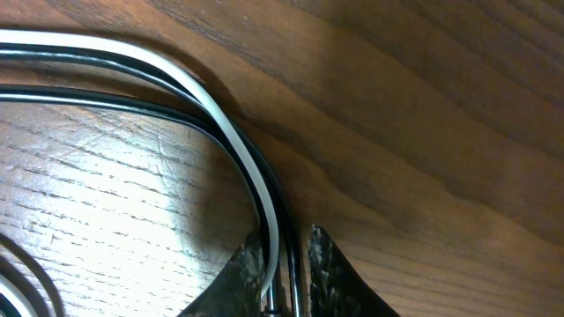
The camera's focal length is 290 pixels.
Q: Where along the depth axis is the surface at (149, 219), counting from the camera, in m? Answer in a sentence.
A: The surface at (149, 219) lies at roughly 0.090 meters from the camera.
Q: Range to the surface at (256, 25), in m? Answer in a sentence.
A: The surface at (256, 25) sits 0.081 meters from the camera.
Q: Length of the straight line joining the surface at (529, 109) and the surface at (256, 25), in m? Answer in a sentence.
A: The 3D distance between the surface at (529, 109) and the surface at (256, 25) comes to 0.099 meters.
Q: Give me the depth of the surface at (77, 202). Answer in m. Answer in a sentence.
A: The estimated depth of the surface at (77, 202) from the camera is 0.086 meters.
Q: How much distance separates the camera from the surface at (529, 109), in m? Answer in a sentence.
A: The camera is separated from the surface at (529, 109) by 0.100 meters.
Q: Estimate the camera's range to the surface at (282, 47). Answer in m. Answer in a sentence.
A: The surface at (282, 47) sits 0.083 meters from the camera.
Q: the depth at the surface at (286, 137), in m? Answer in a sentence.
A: The distance between the lens and the surface at (286, 137) is 0.090 meters.
